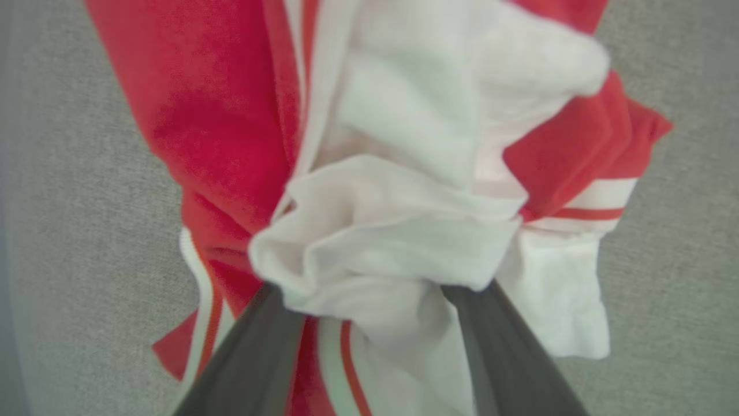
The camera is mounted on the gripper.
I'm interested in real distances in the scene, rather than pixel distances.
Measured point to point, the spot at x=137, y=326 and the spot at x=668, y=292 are 206 mm apart.
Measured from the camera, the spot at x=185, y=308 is 112 mm away.
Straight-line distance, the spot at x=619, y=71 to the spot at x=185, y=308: 177 mm.
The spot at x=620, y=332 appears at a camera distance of 97 mm.
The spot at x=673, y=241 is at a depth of 90 mm.
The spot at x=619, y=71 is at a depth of 86 mm.
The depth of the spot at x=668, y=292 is 93 mm.
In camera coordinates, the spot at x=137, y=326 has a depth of 116 mm.
